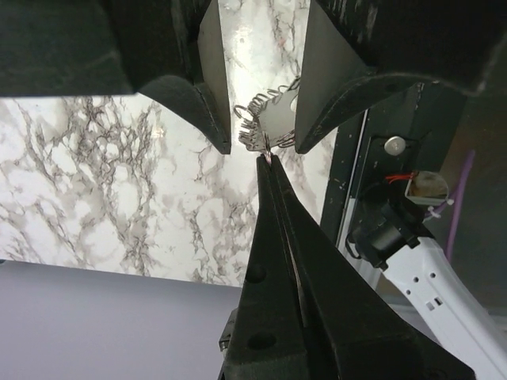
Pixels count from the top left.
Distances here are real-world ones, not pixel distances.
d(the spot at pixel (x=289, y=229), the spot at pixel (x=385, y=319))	6 cm
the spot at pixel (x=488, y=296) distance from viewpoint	59 cm
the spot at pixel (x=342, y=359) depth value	8 cm
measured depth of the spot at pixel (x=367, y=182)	49 cm
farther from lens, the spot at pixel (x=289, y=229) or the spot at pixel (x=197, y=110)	the spot at pixel (x=289, y=229)
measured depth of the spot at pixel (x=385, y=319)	8 cm
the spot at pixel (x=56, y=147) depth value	53 cm
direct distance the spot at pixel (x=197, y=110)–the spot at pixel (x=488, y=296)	72 cm
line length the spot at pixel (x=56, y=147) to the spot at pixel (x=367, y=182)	52 cm
